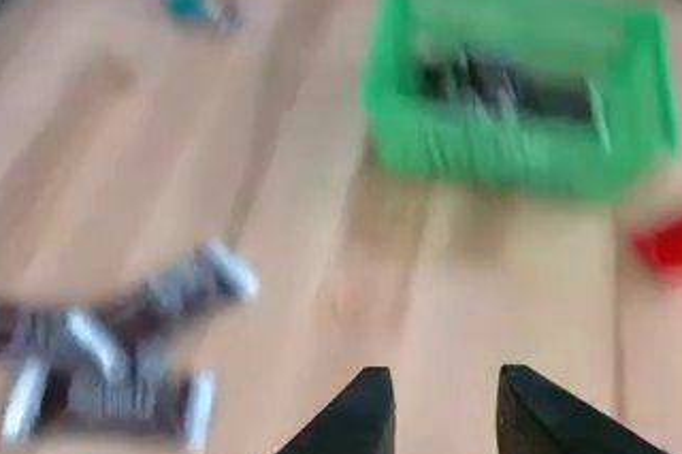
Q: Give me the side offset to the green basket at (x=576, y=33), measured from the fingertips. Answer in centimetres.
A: 9.1 cm right
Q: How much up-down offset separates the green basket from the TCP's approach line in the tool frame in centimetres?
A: 5.1 cm up
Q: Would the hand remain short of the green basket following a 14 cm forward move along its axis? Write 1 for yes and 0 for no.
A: 1
